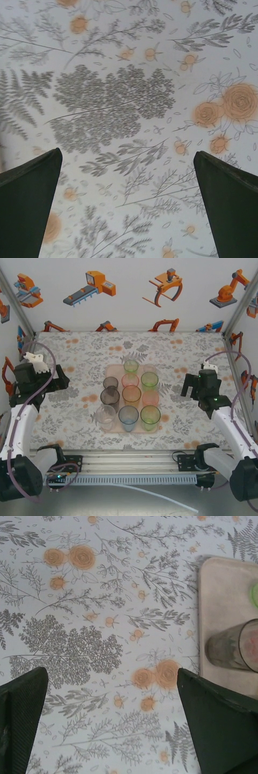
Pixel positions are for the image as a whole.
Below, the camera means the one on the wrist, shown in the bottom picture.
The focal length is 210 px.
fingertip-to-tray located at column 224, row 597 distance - 0.309 meters
